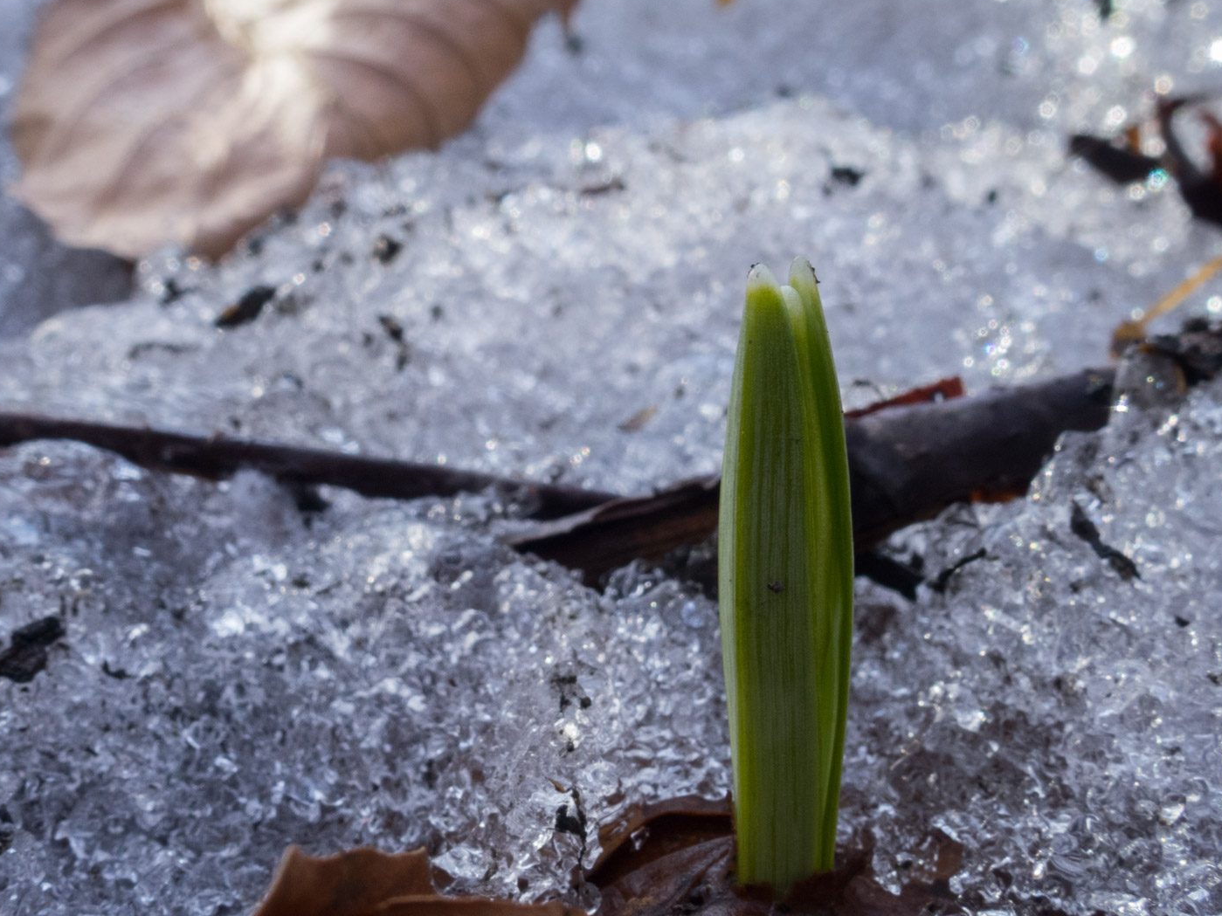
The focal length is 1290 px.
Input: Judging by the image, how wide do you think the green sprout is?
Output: 0.4 in
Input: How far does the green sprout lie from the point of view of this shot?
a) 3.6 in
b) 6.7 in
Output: a
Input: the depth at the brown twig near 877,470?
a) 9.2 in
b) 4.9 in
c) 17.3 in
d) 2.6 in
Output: b
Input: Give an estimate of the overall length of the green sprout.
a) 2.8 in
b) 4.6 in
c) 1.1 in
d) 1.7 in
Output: d
